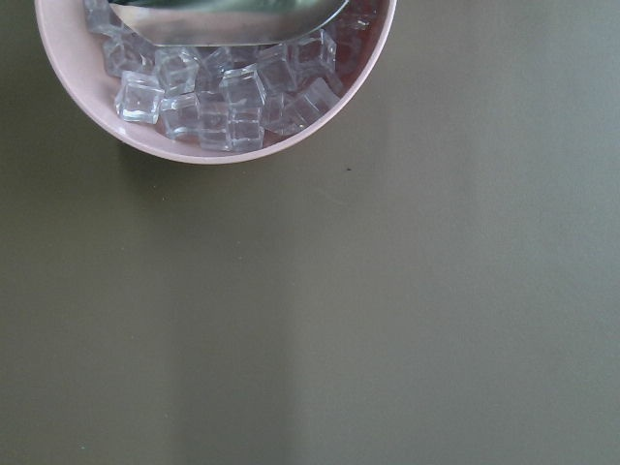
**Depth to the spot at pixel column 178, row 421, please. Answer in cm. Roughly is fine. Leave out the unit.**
35

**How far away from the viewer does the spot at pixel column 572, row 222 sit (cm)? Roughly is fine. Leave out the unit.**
33

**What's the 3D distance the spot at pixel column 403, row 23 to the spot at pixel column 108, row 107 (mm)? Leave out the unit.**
216

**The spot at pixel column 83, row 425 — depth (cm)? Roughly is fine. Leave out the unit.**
35

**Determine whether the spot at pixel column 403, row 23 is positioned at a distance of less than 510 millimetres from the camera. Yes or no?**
Yes.

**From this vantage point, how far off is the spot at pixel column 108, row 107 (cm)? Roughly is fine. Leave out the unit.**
27

